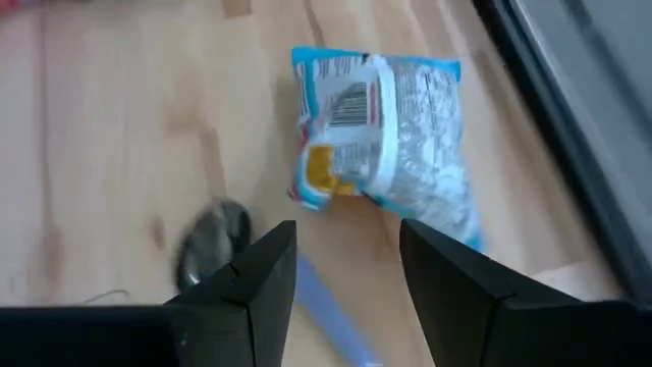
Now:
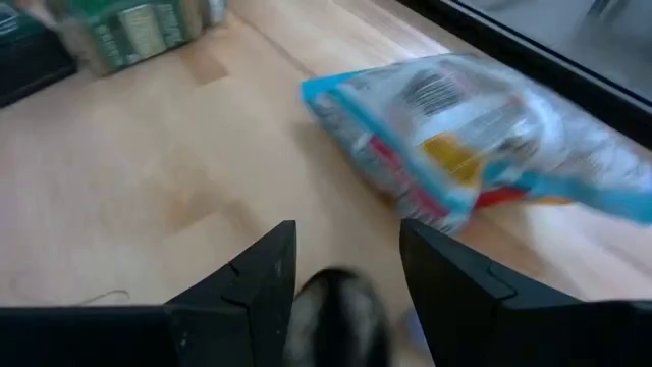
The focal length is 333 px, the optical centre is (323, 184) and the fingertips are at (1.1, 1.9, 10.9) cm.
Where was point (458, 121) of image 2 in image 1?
[343, 140]
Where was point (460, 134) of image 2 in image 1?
[336, 150]
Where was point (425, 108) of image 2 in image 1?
[333, 119]
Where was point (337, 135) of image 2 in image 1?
[298, 103]
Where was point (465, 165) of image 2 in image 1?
[323, 176]
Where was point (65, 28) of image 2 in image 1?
out of view
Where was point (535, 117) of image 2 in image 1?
[378, 162]
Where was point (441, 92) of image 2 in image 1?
[352, 110]
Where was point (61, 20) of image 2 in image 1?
out of view
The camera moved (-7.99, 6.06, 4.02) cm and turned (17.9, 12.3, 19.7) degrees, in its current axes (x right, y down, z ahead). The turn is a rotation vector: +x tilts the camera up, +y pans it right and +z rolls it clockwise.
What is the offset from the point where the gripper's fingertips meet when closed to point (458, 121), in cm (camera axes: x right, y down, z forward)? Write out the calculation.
Same point in image 1: (343, 140)
Lens distortion: small
With the camera's turn undone = (343, 140) rotated by (-17.9, -12.3, -19.7) degrees = (274, 252)
Parallax in x = 274 − 458 = -184 px
Pixels from centre = 274 − 323 = -49 px
Depth = (focal length × move right − pixels from centre × move ahead) ÷ parallax = (333 × (-7.99) − (-49) × 4.02) ÷ (-184) = (-2660.67 − (-196.98)) ÷ (-184) = -2463.69 ÷ (-184) = 13.4 cm
Right of the camera = (x − centre x) × depth ÷ focal length = (458 − 323) × 13.4 ÷ 333 = 5.4 cm
Down from the camera = (y − centre y) × depth ÷ focal length = (121 − 184) × 13.4 ÷ 333 = -2.5 cm
From the fingertips = (right, down, depth) − fingertips = (5.4, -2.5, 13.4) − (1.1, 1.9, 10.9) = (4.3, -4.4, 2.5) cm
If I closed now, would that point be between the fingertips? no
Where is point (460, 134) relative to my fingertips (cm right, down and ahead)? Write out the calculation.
Same point in image 1: (336, 150)
Lens distortion: small
With the camera's turn undone = (336, 150) rotated by (-17.9, -12.3, -19.7) degrees = (270, 264)
Parallax in x = 270 − 460 = -190 px
Pixels from centre = 270 − 323 = -53 px
Depth = (focal length × move right − pixels from centre × move ahead) ÷ parallax = (333 × (-7.99) − (-53) × 4.02) ÷ (-190) = (-2660.67 − (-213.06)) ÷ (-190) = -2447.61 ÷ (-190) = 12.9 cm
Right of the camera = (x − centre x) × depth ÷ focal length = (460 − 323) × 12.9 ÷ 333 = 5.3 cm
Down from the camera = (y − centre y) × depth ÷ focal length = (134 − 184) × 12.9 ÷ 333 = -1.9 cm
From the fingertips = (right, down, depth) − fingertips = (5.3, -1.9, 12.9) − (1.1, 1.9, 10.9) = (4.2, -3.8, 2.0) cm
If I closed now, would that point be between the fingertips? no
